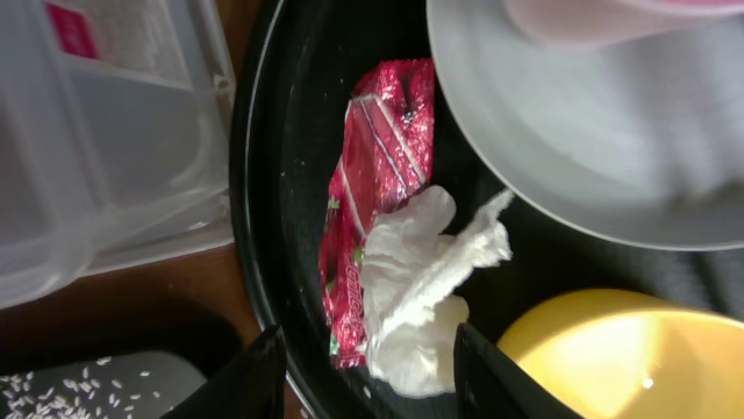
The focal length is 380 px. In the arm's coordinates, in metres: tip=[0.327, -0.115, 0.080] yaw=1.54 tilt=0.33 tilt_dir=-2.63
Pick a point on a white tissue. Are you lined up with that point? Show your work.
White tissue: pixel (420, 262)
Spot straight below the gripper: (394, 272)
Gap right in the image: about 0.010 m
Gap up in the image: about 0.003 m
Image right, in the arm's axes = (cos(yaw), sin(yaw)) = (cos(1.54), sin(1.54)) = (0.031, 1.000)
Image up, in the arm's axes = (-sin(yaw), cos(yaw)) = (-1.000, 0.031)
Move = gap right * image right + gap up * image up = 0.010 * (0.031, 1.000) + 0.003 * (-1.000, 0.031) = (-0.003, 0.010) m
New position = tip + move = (0.327, -0.115) + (-0.003, 0.010) = (0.324, -0.105) m
Length of the move = sqrt((-0.003)^2 + 0.010^2) = 0.010 m
Lined up (within 0.02 m)? 0.010 < 0.02, so yes
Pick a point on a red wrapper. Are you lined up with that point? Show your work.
Red wrapper: pixel (384, 169)
Spot straight below the gripper: (394, 272)
Gap right in the image: about -0.007 m
Gap up in the image: about 0.039 m
Image right, in the arm's axes = (cos(yaw), sin(yaw)) = (cos(1.54), sin(1.54)) = (0.031, 1.000)
Image up, in the arm's axes = (-sin(yaw), cos(yaw)) = (-1.000, 0.031)
Move = gap right * image right + gap up * image up = -0.007 * (0.031, 1.000) + 0.039 * (-1.000, 0.031) = (-0.039, -0.006) m
New position = tip + move = (0.327, -0.115) + (-0.039, -0.006) = (0.288, -0.121) m
Length of the move = sqrt((-0.039)^2 + (-0.006)^2) = 0.039 m
Lined up (within 0.02 m)? 0.039 >= 0.02, so no
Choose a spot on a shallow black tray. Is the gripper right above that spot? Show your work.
Shallow black tray: pixel (321, 41)
Spot straight below the gripper: (394, 272)
Gap right in the image: about -0.038 m
Gap up in the image: about 0.093 m
Image right, in the arm's axes = (cos(yaw), sin(yaw)) = (cos(1.54), sin(1.54)) = (0.031, 1.000)
Image up, in the arm's axes = (-sin(yaw), cos(yaw)) = (-1.000, 0.031)
Move = gap right * image right + gap up * image up = -0.038 * (0.031, 1.000) + 0.093 * (-1.000, 0.031) = (-0.094, -0.035) m
New position = tip + move = (0.327, -0.115) + (-0.094, -0.035) = (0.233, -0.150) m
Length of the move = sqrt((-0.094)^2 + (-0.035)^2) = 0.100 m
Lined up (within 0.02 m)? 0.100 >= 0.02, so no
